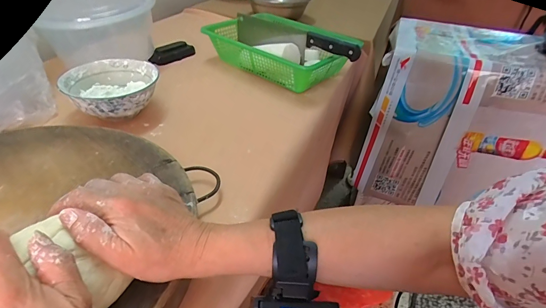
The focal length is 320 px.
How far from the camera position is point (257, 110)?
599mm

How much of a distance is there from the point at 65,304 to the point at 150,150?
0.792 ft

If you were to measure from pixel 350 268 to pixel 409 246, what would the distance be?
1.89 inches

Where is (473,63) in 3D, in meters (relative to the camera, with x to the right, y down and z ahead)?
(0.456, -0.205, 0.733)

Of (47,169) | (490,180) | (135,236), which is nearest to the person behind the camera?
(135,236)

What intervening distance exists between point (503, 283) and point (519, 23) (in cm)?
245.9

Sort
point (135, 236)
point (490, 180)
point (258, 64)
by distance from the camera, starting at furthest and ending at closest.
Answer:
point (490, 180) → point (258, 64) → point (135, 236)

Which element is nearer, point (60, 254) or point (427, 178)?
point (60, 254)

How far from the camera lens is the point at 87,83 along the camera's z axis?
0.556m

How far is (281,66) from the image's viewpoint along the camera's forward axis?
0.625m

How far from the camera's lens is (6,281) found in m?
0.189

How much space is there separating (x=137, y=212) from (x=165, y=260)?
0.042 meters

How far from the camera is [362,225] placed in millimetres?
264

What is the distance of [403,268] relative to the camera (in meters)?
0.253

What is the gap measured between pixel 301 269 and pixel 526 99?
2.477ft

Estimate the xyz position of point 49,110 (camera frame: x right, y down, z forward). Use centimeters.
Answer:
(-36.3, -7.1, 52.2)

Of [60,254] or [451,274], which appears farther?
[451,274]

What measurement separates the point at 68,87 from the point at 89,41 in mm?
228

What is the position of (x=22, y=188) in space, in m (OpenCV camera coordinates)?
(-0.272, 0.037, 0.349)

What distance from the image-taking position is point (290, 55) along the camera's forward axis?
634mm

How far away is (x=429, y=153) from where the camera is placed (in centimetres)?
87.3

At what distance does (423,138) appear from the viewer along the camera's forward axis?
0.854 metres

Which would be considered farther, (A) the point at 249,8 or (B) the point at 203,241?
(A) the point at 249,8
